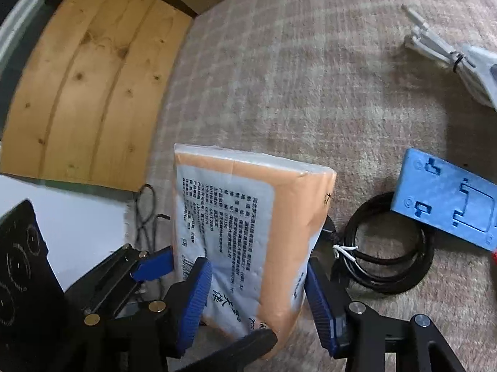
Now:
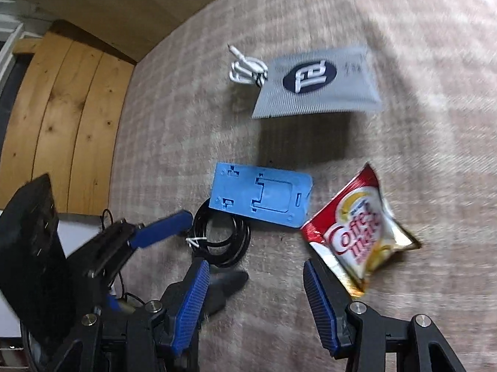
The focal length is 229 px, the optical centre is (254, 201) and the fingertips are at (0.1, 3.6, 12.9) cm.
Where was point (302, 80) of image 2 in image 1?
out of view
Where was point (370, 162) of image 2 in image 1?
out of view
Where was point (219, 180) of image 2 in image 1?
[412, 175]
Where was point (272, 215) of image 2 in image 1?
[473, 234]
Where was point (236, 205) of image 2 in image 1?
[434, 214]
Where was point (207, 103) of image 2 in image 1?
[350, 65]
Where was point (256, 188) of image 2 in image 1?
[459, 197]
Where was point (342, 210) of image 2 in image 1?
out of view
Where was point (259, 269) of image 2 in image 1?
[432, 298]
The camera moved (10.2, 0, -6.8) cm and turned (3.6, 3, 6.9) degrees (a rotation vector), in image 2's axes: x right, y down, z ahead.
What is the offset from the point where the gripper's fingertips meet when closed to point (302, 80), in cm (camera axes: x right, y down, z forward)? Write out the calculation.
Same point in image 1: out of view, so can't triangulate
Depth ≈ 12.7 cm
Right of the camera ≈ 3.0 cm
Down from the camera ≈ -7.6 cm
From the fingertips = (right, down, depth) - fingertips = (3.0, -7.6, 12.7) - (0.1, 3.6, 12.9) = (2.9, -11.2, -0.2) cm
Would closing now pinch that exact spot? no
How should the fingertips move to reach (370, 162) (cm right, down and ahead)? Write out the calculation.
Same point in image 1: out of view, so can't triangulate
Depth ≈ 12.2 cm
Right of the camera ≈ 6.9 cm
Down from the camera ≈ -2.4 cm
From the fingertips = (right, down, depth) - fingertips = (6.9, -2.4, 12.2) - (0.1, 3.6, 12.9) = (6.8, -6.0, -0.7) cm
Would closing now pinch that exact spot? no
